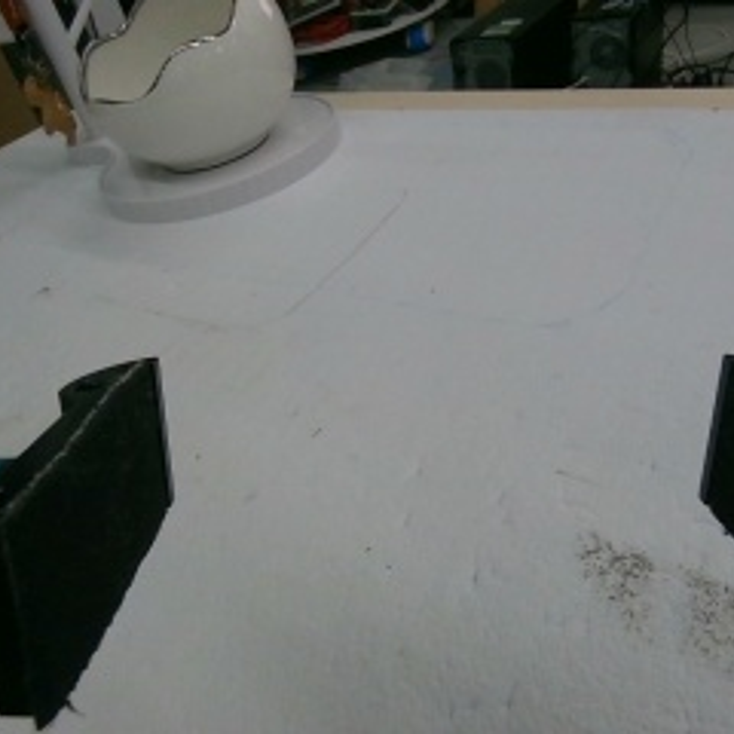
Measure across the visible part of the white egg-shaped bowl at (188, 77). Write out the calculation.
Physical span ~ 13.1 cm
Opposite edges: (84, 85), (292, 85)
Span in pixels = 292 - 84 = 208 px
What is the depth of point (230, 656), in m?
0.176
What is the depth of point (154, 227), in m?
0.401
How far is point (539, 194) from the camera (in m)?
0.325
